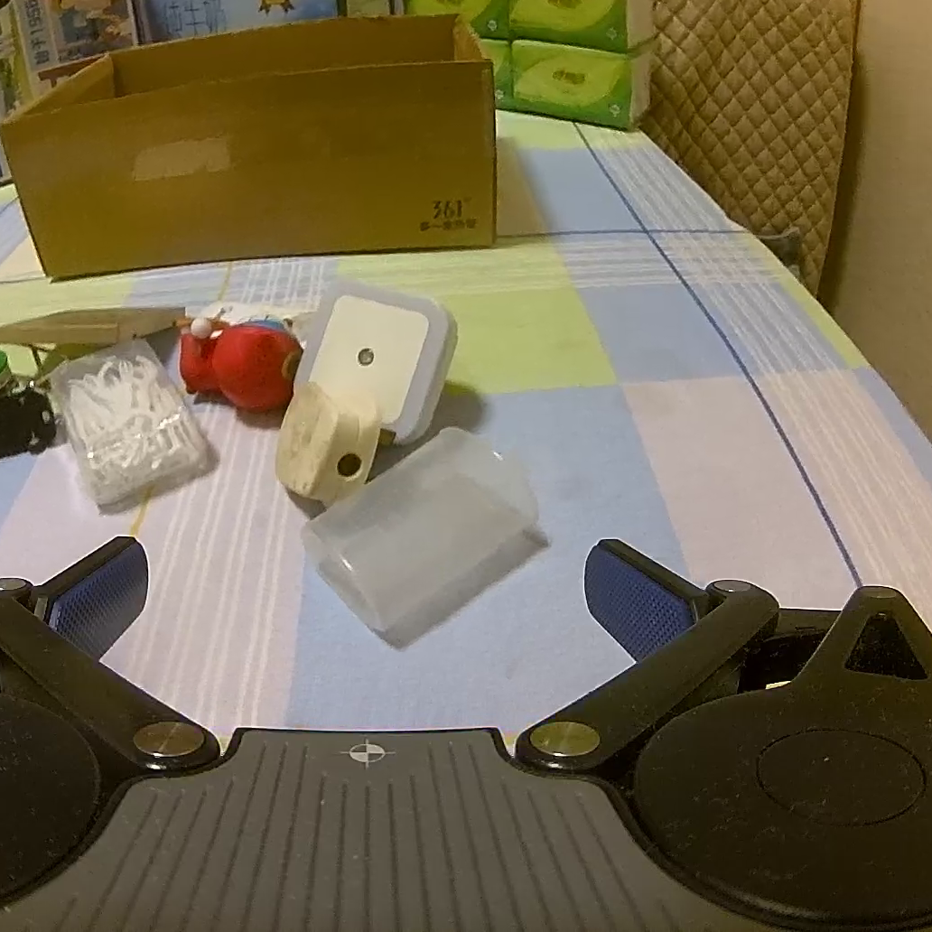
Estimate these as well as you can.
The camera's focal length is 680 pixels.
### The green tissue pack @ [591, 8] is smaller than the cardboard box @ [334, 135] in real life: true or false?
true

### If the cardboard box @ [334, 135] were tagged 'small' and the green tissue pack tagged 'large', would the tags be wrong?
yes

